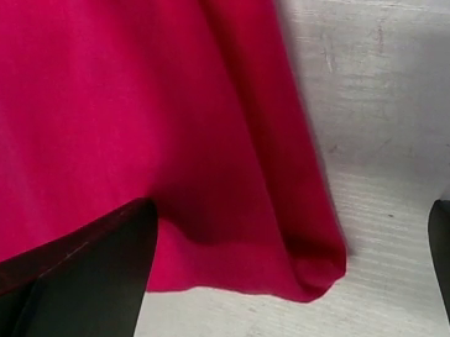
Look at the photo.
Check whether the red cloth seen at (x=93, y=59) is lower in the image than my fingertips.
No.
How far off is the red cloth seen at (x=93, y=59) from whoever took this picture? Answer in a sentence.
It's roughly 5.4 inches from the lens.
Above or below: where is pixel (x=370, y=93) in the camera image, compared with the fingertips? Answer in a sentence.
In the camera image, pixel (x=370, y=93) is above the fingertips.
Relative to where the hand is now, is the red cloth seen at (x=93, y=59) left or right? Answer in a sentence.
It's left for the red cloth seen at (x=93, y=59).
